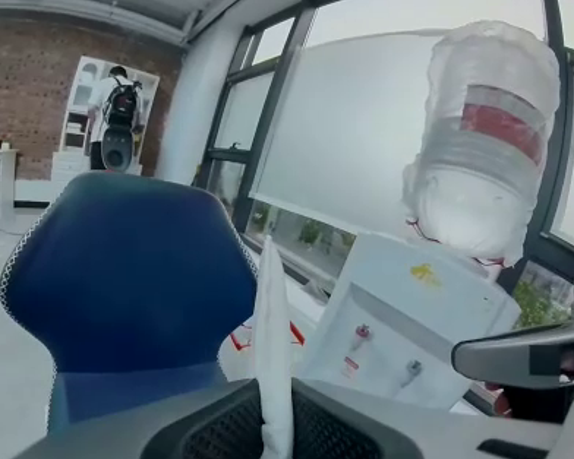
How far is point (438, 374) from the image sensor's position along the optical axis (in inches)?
11.69

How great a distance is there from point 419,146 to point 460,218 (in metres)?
0.872

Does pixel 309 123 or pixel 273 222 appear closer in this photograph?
pixel 309 123

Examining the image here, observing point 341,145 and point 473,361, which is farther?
point 341,145

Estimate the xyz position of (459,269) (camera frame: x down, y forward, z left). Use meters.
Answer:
(0.052, 0.292, -0.264)

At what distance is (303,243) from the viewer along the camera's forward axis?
156.1 centimetres

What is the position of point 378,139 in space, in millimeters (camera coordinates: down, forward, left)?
(-515, 1202, -510)

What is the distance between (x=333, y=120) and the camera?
1.422 metres

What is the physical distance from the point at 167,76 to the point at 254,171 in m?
2.445

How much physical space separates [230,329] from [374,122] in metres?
1.312

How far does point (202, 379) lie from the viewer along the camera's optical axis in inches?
16.18

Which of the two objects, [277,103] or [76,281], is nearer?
[76,281]

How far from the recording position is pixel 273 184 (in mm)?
1746

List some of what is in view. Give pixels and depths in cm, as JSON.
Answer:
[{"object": "cushion", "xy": [129, 281], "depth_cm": 31.6}]

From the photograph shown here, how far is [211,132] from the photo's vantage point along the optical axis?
2374 millimetres

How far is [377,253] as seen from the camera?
38.8cm

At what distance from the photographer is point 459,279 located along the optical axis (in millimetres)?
289

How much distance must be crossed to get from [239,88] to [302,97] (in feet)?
3.215
